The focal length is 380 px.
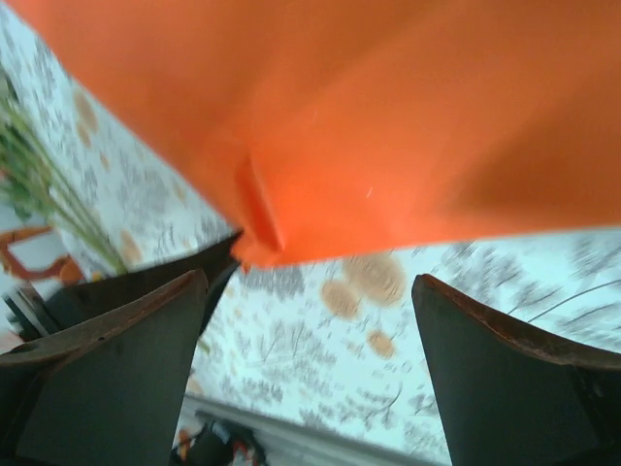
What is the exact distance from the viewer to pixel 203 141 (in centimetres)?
25.4

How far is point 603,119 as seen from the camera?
0.380ft

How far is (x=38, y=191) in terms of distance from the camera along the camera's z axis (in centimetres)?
59.8

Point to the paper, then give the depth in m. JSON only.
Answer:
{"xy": [388, 127], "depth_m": 0.163}

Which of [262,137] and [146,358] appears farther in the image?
[262,137]

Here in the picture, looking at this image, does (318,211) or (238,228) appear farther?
(238,228)

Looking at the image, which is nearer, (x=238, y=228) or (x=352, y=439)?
(x=238, y=228)

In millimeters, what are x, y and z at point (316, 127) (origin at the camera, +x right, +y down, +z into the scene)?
(2, -51, 188)

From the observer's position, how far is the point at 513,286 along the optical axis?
16.3 centimetres

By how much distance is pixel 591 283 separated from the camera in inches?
5.57

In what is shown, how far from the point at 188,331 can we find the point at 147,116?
0.688 ft

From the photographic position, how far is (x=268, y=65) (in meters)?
0.188

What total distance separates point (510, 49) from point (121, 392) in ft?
0.487

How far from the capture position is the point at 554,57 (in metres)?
0.116

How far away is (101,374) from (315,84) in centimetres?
14.6

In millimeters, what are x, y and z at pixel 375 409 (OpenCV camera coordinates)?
(47, 134, 286)

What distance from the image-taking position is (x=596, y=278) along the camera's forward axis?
13.9cm

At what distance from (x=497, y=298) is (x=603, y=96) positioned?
91 millimetres
